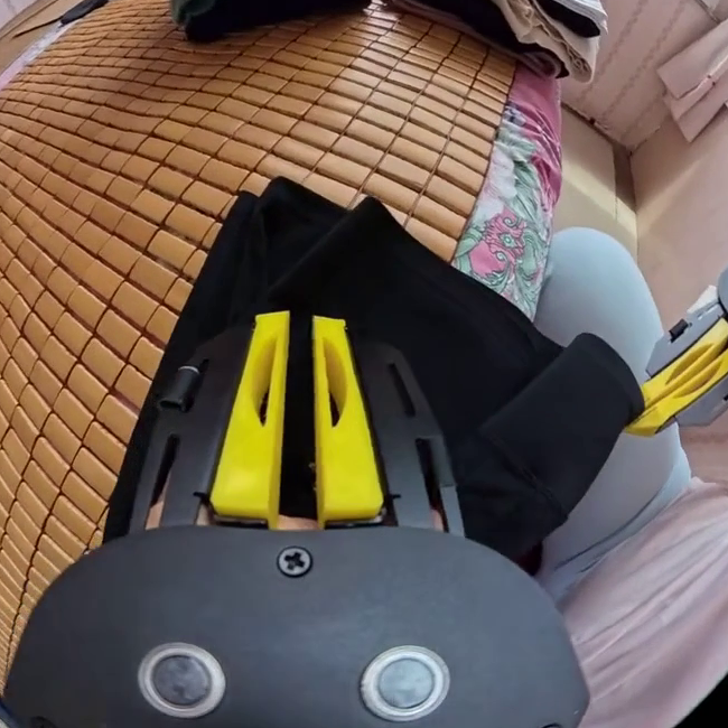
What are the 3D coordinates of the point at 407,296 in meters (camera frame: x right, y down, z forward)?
(0.038, -0.057, 0.268)

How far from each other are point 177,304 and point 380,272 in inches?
7.14

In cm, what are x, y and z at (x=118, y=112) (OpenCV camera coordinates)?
(-32.5, -33.6, 24.6)

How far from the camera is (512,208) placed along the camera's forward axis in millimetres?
302

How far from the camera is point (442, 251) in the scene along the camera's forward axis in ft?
0.902

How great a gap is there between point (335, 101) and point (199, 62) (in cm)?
23.6

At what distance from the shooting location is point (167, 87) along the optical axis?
0.856ft

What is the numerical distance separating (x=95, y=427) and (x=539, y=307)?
47.9 cm

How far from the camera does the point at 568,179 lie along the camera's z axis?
114.5cm

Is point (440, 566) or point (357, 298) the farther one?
point (357, 298)

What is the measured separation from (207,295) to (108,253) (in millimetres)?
133

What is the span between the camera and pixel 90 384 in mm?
220

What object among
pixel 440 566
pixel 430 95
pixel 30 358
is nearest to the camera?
pixel 440 566

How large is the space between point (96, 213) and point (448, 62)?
0.515m

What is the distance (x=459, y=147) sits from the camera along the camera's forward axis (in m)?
0.293

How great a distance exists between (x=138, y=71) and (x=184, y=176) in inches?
11.69

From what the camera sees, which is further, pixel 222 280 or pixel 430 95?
pixel 430 95

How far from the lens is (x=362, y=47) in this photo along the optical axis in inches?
11.75

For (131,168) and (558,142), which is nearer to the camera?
(131,168)

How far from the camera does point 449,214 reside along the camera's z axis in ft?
0.921

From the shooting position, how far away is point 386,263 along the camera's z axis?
0.878ft

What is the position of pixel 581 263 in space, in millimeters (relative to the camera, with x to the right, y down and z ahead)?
(263, -105, 318)

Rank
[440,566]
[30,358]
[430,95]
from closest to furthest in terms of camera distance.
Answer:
[440,566]
[30,358]
[430,95]
